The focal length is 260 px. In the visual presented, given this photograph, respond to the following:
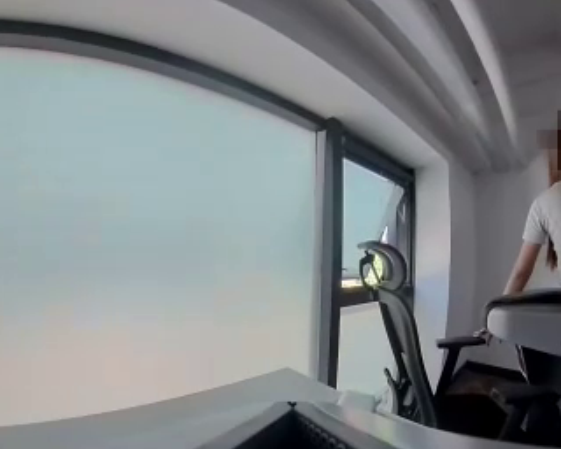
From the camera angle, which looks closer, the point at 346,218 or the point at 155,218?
the point at 155,218

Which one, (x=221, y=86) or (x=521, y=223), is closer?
(x=221, y=86)

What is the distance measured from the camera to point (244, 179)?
1.053m

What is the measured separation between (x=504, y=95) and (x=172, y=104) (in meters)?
1.611

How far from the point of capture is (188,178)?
90.7 centimetres

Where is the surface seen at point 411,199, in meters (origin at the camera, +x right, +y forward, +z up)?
(0.939, 1.809, 0.207)

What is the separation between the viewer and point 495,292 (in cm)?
193.0

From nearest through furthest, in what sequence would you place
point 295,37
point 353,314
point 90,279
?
point 90,279 < point 295,37 < point 353,314

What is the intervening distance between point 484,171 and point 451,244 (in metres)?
1.156

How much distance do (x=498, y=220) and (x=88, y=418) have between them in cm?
293.0

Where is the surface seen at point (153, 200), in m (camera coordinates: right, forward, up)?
(-0.405, 0.820, 0.084)

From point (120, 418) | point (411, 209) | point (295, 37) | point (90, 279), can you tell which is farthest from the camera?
point (411, 209)

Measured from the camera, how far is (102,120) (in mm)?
738

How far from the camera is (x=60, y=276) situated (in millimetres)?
613

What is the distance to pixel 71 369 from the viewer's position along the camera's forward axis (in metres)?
0.578

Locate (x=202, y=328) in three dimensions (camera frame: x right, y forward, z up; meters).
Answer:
(-0.279, 0.863, -0.359)

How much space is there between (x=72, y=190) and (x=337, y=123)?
1.140 m

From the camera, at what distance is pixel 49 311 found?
1.896ft

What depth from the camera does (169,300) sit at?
2.643ft

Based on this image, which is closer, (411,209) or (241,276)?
(241,276)

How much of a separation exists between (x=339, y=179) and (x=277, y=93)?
476 mm

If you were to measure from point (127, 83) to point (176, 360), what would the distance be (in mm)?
939

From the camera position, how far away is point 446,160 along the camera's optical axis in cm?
164.1
